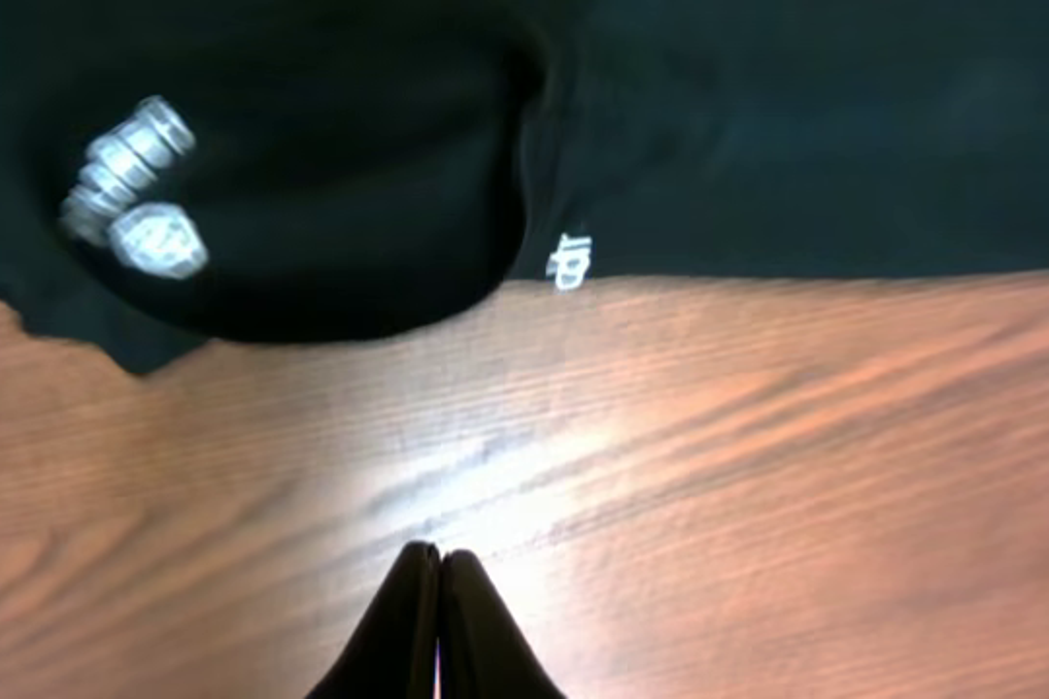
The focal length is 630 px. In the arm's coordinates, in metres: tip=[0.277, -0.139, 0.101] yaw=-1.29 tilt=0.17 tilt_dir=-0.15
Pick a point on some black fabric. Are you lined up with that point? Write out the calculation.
Black fabric: pixel (801, 138)
Where the gripper would land: (417, 351)
Gap right in the image ~ 0.106 m
Gap up in the image ~ 0.066 m
Image right, in the arm's axes = (cos(yaw), sin(yaw)) = (cos(-1.29), sin(-1.29)) = (0.277, -0.961)
Image up, in the arm's axes = (-sin(yaw), cos(yaw)) = (0.961, 0.277)
Move = gap right * image right + gap up * image up = 0.106 * (0.277, -0.961) + 0.066 * (0.961, 0.277) = (0.093, -0.084) m
New position = tip + move = (0.277, -0.139) + (0.093, -0.084) = (0.370, -0.223) m
Distance to move = sqrt(0.093**2 + (-0.084)**2) = 0.125 m
Lined up (within 0.02 m)? 0.125 >= 0.02, so no
